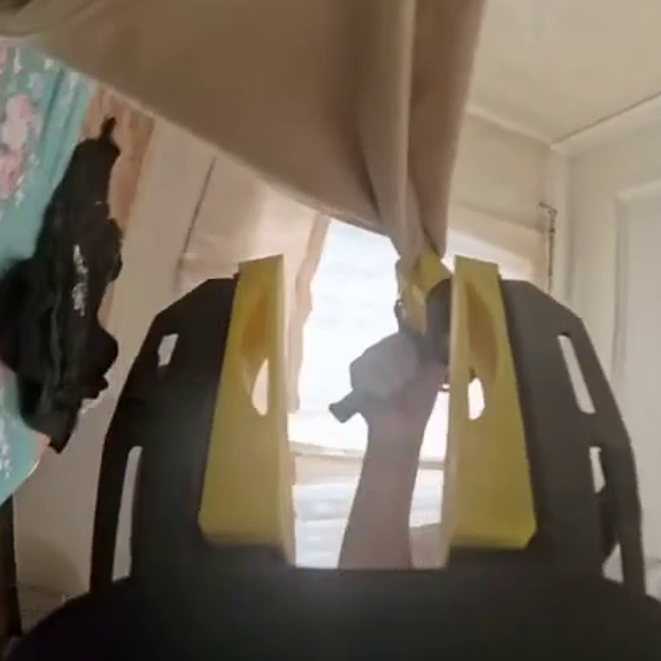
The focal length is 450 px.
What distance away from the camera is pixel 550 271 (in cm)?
232.2

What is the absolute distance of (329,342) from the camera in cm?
192.9

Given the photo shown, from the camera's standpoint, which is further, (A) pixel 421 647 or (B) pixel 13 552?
(B) pixel 13 552

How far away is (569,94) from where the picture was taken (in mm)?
1777

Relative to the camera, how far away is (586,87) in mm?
1691

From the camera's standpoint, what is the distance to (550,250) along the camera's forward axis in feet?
7.622

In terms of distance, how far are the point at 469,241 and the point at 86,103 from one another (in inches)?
74.03

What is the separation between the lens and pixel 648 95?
5.247 feet

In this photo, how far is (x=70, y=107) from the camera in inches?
25.53

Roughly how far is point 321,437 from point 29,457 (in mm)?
1344

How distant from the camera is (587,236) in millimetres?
2175

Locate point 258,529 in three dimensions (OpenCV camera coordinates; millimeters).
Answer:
(-11, 31, 68)

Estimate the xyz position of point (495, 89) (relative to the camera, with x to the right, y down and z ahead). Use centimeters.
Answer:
(78.3, -114.4, 188.4)

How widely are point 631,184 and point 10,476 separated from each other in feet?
8.497

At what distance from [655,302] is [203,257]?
6.580ft

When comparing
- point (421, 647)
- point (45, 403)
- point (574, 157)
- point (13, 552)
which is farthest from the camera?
point (574, 157)

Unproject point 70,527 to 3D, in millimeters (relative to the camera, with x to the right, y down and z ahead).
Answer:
(-1095, 847, 1678)

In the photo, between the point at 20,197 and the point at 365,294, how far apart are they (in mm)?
1535

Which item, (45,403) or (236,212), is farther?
(236,212)

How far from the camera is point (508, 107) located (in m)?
2.014

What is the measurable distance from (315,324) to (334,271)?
0.238 m

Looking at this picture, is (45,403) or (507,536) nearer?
(507,536)

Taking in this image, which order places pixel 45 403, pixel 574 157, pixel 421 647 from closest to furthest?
pixel 421 647
pixel 45 403
pixel 574 157
